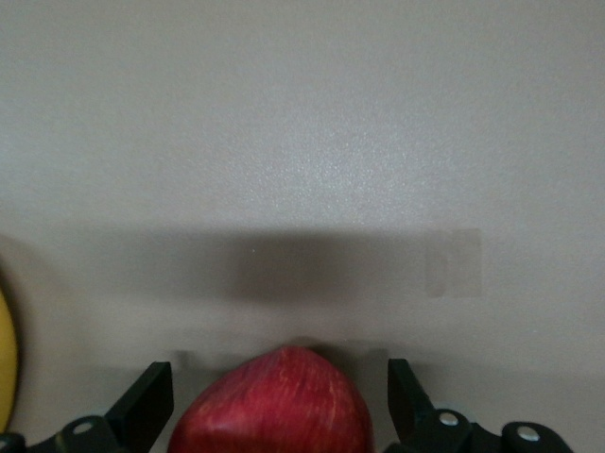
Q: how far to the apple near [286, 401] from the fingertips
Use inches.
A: Estimated at 1.9 in.
